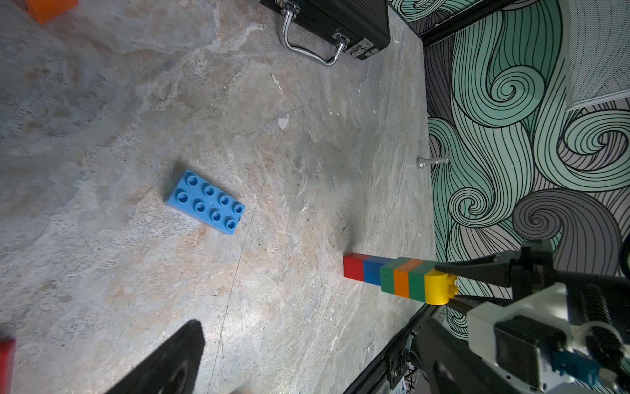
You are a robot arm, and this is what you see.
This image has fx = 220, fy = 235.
the black briefcase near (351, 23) approach depth from the fingertips (centimeters) = 33
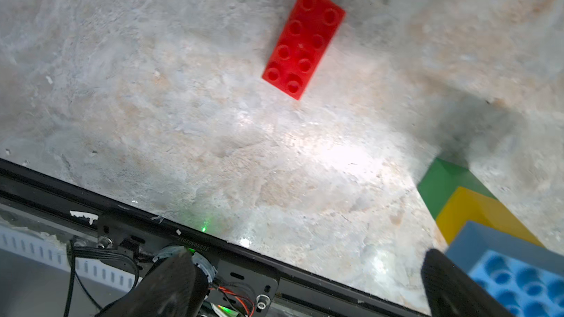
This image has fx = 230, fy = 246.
the yellow brick near (469, 205) approach depth from the fingertips (centimeters) = 5
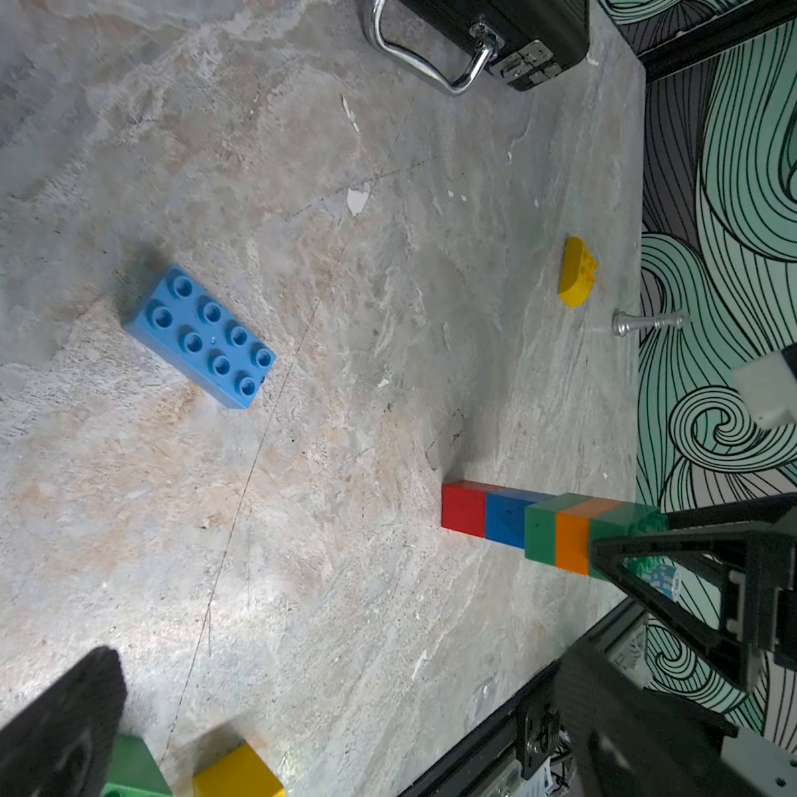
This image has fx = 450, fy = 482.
the black briefcase approach depth from the fingertips (centimeters) = 36
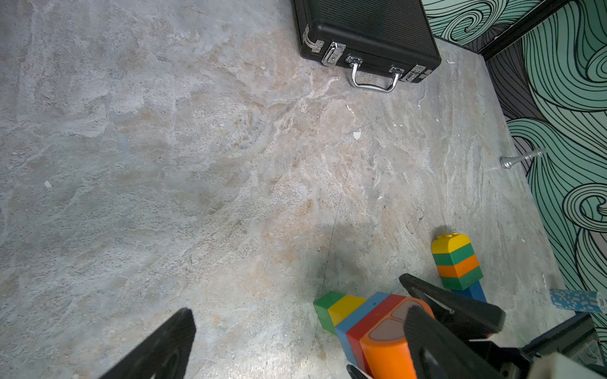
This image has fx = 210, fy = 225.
the black briefcase approach depth from the fingertips (centimeters) = 38
